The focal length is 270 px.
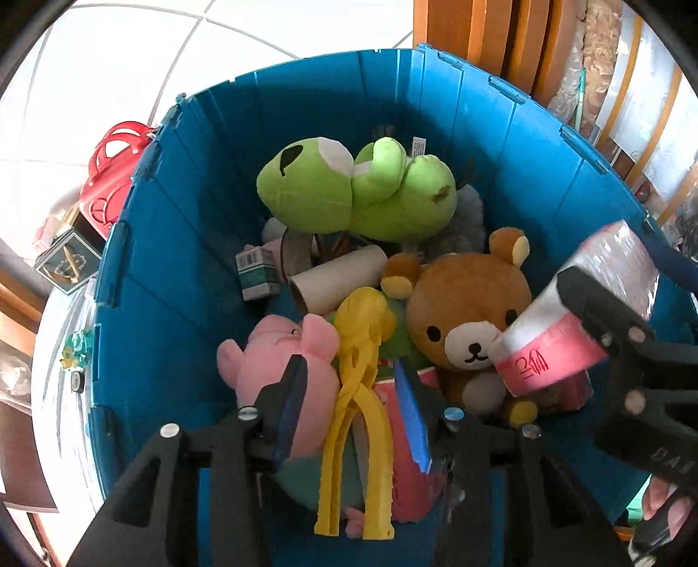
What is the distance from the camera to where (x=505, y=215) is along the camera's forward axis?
277 millimetres

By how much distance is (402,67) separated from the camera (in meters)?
0.29

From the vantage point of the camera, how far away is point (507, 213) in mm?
274
